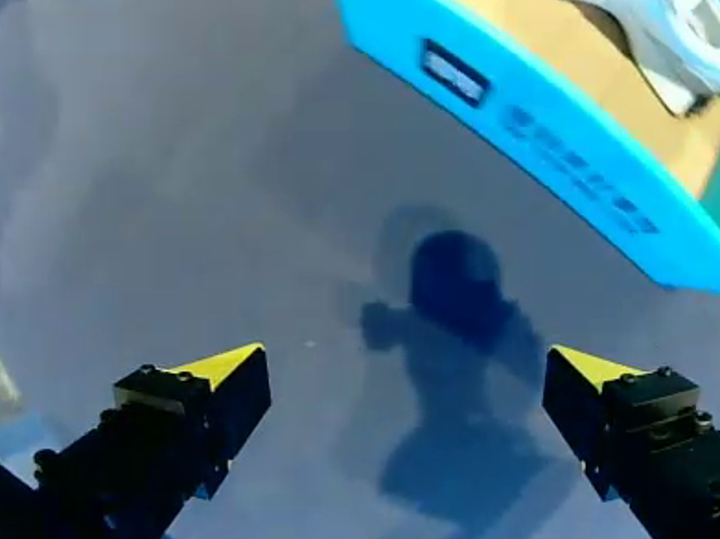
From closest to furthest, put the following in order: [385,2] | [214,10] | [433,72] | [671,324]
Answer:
[385,2] → [433,72] → [671,324] → [214,10]

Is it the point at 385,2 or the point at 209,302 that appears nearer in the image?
the point at 385,2

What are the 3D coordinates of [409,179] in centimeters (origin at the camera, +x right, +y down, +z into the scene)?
(4.0, -7.3, 30.6)

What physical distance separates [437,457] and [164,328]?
0.925 ft

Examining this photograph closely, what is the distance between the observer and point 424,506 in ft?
1.087

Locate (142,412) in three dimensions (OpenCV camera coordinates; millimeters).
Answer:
(-51, 35, 76)

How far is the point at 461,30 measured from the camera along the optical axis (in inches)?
6.69

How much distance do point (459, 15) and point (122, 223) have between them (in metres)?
0.358

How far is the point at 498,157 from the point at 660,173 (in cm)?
15.6

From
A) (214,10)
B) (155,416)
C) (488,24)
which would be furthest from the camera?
(214,10)

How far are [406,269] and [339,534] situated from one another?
296mm

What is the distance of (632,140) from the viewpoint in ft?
0.503

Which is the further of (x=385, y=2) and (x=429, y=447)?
(x=429, y=447)

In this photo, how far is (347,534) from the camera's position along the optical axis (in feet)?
1.129

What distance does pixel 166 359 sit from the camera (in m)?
0.347

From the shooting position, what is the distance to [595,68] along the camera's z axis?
0.886ft

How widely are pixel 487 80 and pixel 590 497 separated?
16.52 inches

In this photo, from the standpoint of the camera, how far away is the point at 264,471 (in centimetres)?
34.7

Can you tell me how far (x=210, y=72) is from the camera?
12.62 inches

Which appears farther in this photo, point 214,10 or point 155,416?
point 214,10

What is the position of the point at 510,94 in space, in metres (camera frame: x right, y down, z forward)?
(0.087, -0.101, 0.197)

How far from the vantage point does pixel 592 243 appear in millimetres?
291

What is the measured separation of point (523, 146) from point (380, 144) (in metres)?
0.117
